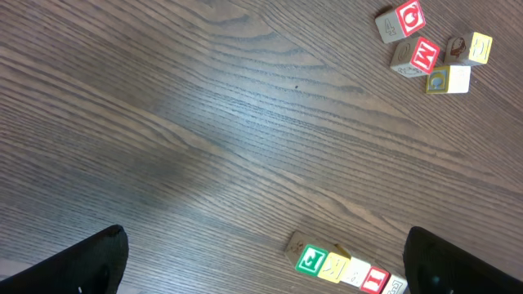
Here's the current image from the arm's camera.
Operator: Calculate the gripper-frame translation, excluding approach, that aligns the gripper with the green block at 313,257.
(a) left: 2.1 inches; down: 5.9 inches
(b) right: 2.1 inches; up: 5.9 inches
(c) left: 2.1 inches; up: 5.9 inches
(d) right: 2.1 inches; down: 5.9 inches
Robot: d
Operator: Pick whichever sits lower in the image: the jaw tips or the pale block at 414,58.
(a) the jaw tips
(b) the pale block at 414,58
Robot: a
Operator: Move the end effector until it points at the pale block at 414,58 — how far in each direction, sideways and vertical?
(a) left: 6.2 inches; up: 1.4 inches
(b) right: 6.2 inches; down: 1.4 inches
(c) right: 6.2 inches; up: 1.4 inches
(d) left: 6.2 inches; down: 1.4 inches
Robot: c
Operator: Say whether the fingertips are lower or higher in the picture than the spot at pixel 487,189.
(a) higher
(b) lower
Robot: b
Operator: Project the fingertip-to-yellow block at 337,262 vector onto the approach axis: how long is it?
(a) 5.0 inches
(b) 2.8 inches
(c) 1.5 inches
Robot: a
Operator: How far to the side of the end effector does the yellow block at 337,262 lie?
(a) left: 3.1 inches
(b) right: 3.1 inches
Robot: b
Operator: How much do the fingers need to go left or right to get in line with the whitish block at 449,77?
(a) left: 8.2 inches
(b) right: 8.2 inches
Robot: b
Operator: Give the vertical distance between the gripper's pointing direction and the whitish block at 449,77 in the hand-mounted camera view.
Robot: Up: 0.5 inches
